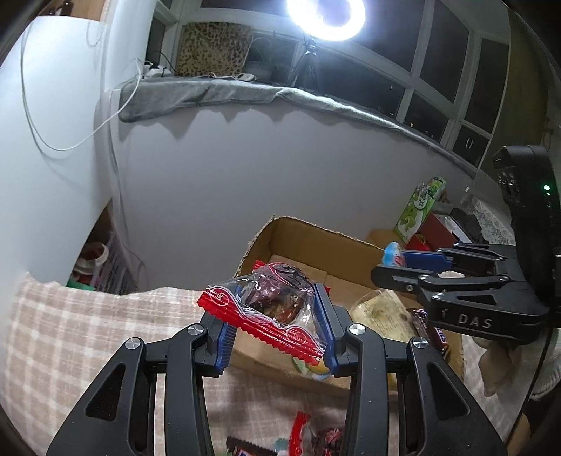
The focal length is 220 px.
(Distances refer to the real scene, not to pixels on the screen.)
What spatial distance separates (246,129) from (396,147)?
19.65 inches

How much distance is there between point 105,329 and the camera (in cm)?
15.7

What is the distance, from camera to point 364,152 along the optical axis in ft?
1.99

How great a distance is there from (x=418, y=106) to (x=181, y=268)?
1.93 m

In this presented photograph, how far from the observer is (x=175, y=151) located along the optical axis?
0.49 meters

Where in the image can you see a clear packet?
[274, 302]

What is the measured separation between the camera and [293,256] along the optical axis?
283 mm

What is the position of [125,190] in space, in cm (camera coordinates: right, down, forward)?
(-45.0, -12.5, 51.9)

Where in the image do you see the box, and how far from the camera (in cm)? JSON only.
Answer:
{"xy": [302, 239], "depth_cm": 26.8}

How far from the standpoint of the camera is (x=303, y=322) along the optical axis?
88mm

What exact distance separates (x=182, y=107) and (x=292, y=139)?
0.30m

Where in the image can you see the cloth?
(88, 323)

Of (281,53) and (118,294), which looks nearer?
(118,294)

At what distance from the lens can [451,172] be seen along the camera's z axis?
73.1cm

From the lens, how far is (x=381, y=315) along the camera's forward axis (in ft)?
0.64

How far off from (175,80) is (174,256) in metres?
0.58

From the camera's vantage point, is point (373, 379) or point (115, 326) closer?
point (373, 379)

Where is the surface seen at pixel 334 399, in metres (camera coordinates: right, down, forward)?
(0.057, 0.163, 0.161)

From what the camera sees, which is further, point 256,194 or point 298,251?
point 256,194

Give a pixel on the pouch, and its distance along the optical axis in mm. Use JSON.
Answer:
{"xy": [393, 254], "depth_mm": 161}

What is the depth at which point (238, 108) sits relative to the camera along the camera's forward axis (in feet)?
1.52
